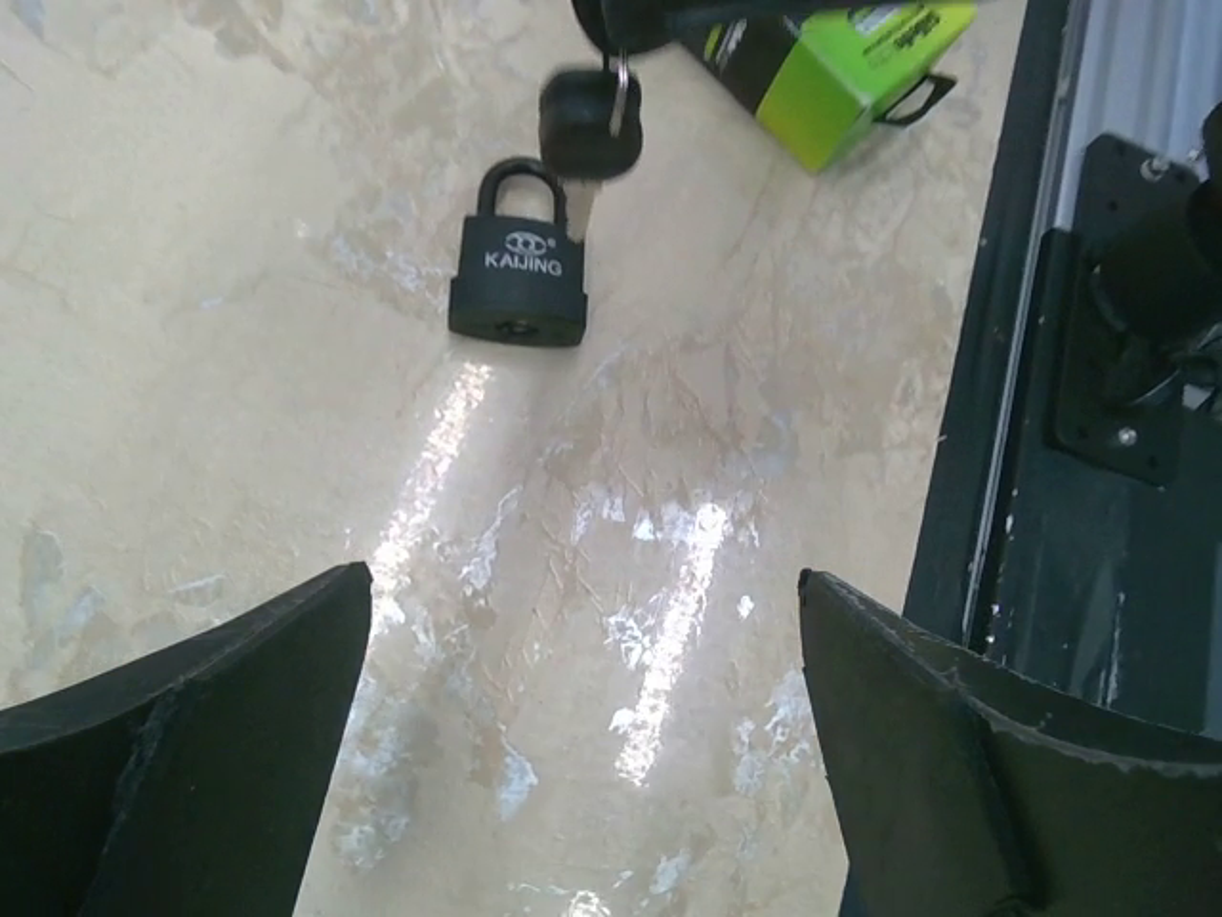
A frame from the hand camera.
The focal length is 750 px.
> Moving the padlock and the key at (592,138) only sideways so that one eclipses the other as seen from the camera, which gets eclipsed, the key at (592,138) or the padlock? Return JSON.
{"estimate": "the padlock"}
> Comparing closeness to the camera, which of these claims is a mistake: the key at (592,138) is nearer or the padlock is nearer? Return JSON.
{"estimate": "the padlock is nearer"}
